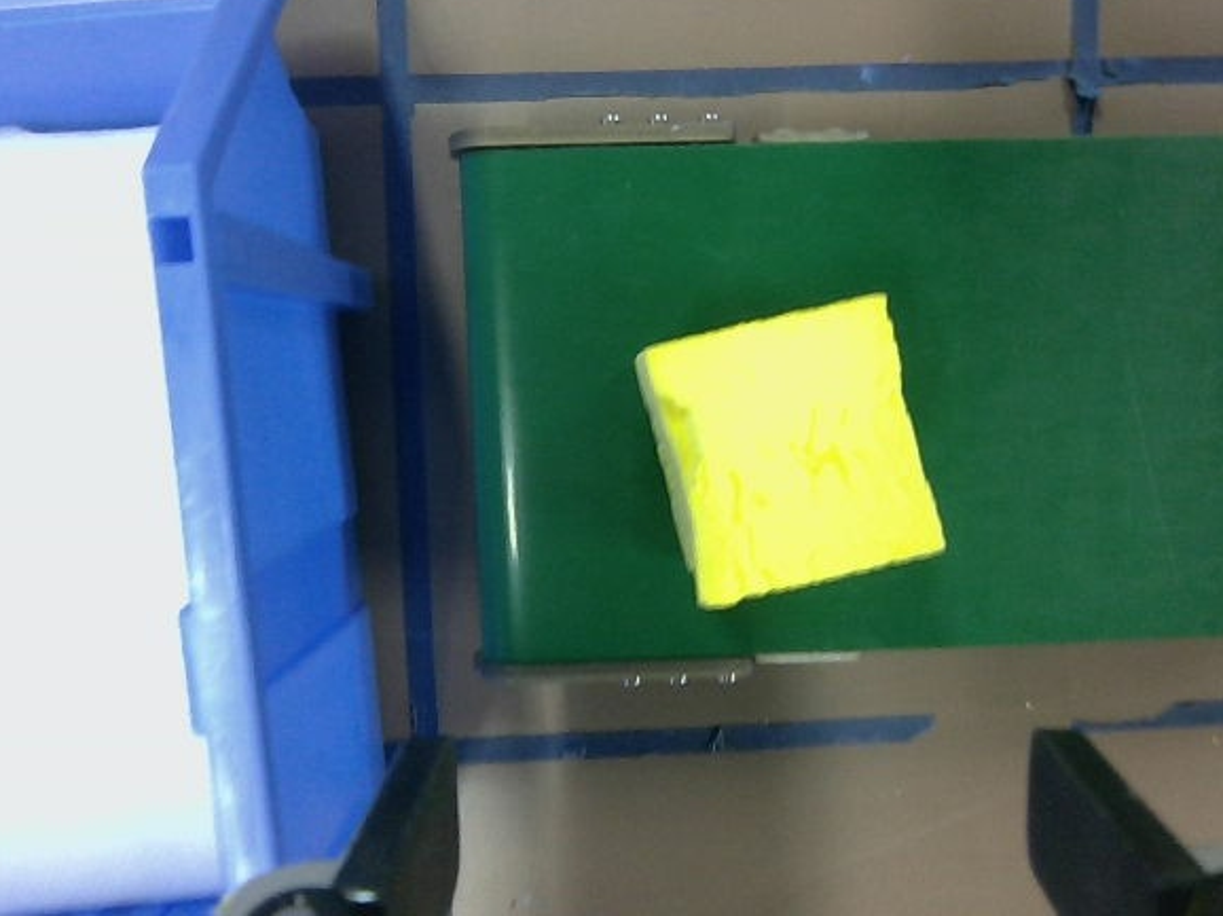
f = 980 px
The real-world width of the crumbly yellow block is close to 69mm.
Straight-line distance, the blue bin near (125, 32) to the crumbly yellow block near (783, 428): 219mm.
Along the camera's viewing axis, the blue bin is 280mm out.
